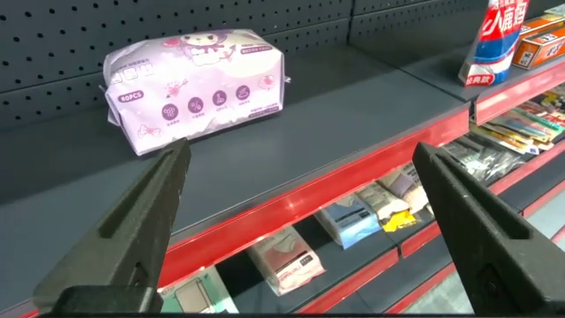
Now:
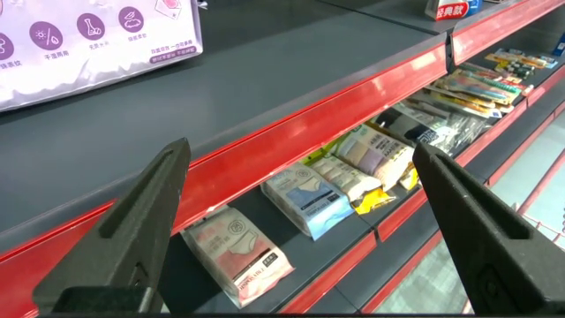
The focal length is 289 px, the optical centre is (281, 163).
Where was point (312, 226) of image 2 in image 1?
[343, 237]
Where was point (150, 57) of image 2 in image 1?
[249, 114]
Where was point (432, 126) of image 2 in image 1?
[462, 160]
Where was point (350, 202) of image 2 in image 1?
[378, 220]
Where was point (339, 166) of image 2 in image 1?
[372, 187]
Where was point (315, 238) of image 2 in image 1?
[345, 248]
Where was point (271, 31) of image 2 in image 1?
[330, 86]
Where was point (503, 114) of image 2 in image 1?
[541, 151]
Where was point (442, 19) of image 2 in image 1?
[471, 85]
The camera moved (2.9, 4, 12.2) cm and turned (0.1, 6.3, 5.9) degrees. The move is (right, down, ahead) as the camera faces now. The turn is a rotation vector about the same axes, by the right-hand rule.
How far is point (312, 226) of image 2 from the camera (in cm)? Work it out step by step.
Same point in image 1: (343, 237)
Lens distortion: small
With the camera's turn undone = (343, 237) rotated by (-0.1, -6.3, -5.9) degrees = (318, 231)
Parallax in x = 318 − 312 = 6 px, too small to triangulate
Depth by eye ≈ 61.2 cm
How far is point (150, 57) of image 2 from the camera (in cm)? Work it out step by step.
Same point in image 1: (249, 114)
Lens distortion: small
With the camera's turn undone = (249, 114) rotated by (-0.1, -6.3, -5.9) degrees = (211, 119)
Parallax in y = 119 − 57 = 62 px
Pixels from centre = 119 − 163 = -44 px
Depth = (focal length × move down − pixels from centre × move ahead) ÷ parallax = (289 × 4 − (-44) × 12.2) ÷ 62 = (1156 − (-536.8)) ÷ 62 = 1692.8 ÷ 62 = 27.3 cm
